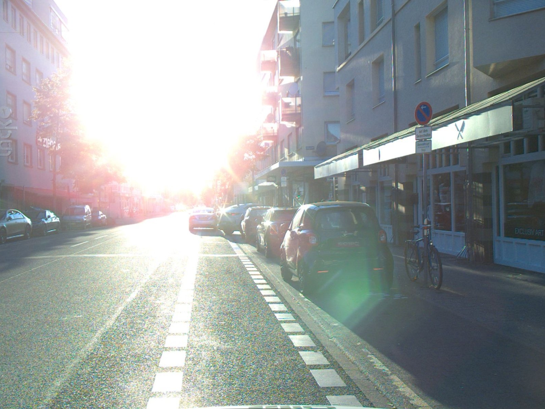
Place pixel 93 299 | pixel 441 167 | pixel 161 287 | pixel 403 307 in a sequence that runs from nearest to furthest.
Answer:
pixel 403 307, pixel 93 299, pixel 161 287, pixel 441 167

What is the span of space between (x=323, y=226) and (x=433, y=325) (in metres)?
2.96

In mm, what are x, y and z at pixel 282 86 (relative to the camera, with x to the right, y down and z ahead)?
(783, -9267, 45119)

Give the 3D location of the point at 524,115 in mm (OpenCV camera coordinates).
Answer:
(4764, -1607, 10466)

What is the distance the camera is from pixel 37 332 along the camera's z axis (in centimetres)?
679

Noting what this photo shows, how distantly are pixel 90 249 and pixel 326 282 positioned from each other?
12171 mm

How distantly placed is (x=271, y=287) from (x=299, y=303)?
1734mm

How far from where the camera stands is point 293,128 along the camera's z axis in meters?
39.8

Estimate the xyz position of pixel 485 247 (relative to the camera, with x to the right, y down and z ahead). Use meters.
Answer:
(4.96, 0.96, 12.93)

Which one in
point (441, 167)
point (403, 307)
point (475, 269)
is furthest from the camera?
point (441, 167)

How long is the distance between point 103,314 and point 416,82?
1217cm

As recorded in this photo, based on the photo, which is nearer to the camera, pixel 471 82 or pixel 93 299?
pixel 93 299

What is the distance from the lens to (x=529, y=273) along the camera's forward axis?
1123 cm

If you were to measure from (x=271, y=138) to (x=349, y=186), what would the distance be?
23.4 meters

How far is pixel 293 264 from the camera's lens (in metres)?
10.8

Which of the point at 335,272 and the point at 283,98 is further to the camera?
the point at 283,98

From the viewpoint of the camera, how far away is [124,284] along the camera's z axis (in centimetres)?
1081

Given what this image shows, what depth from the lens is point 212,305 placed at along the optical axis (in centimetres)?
871

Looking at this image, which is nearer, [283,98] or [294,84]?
[294,84]

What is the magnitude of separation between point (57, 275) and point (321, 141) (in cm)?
2541

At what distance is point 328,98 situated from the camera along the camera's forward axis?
1399 inches

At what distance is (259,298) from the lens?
9409 mm

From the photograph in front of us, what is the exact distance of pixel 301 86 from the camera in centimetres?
3596
